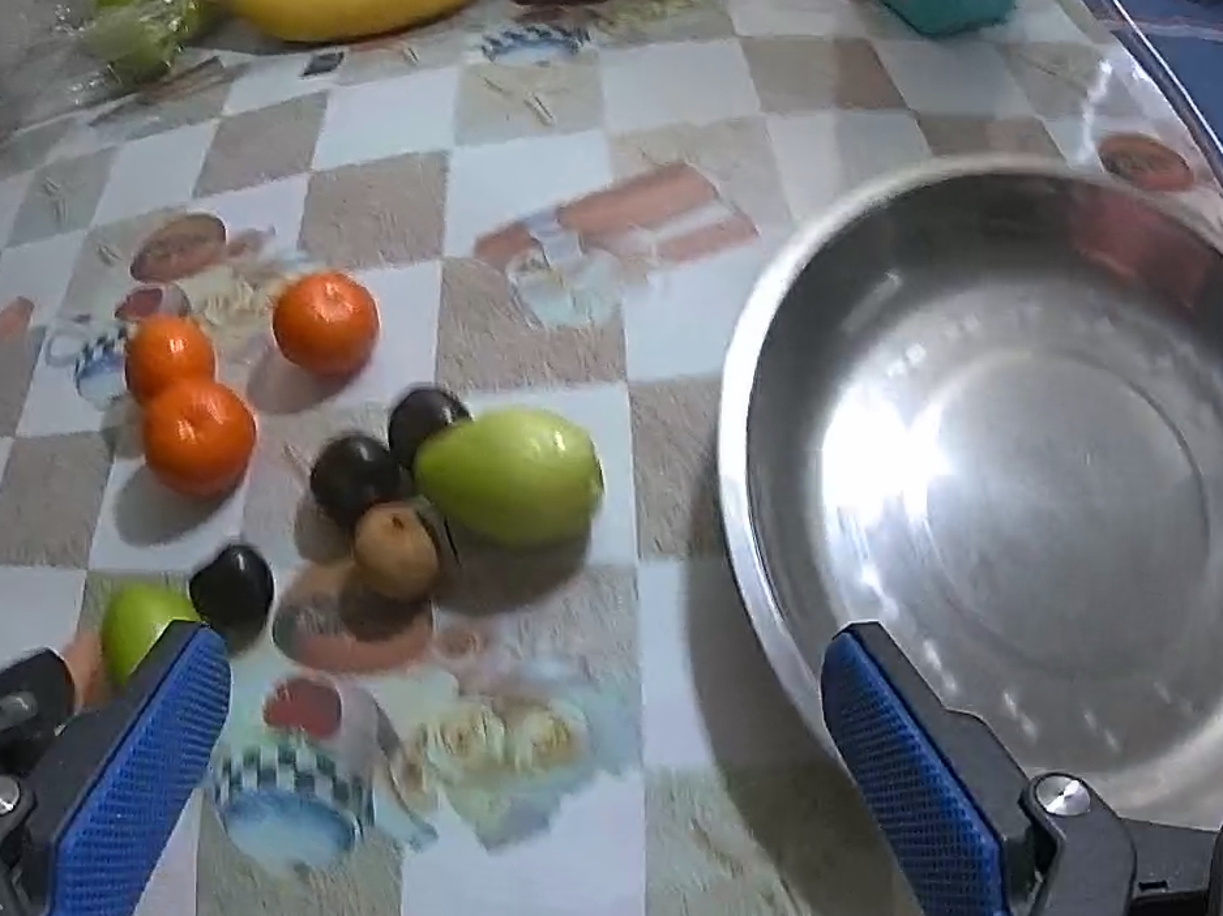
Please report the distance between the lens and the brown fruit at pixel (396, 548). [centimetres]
22.3 centimetres.
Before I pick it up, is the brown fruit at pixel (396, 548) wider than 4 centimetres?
No.
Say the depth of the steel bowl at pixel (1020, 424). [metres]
0.224 metres.
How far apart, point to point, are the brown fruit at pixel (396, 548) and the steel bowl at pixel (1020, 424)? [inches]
7.9 inches.
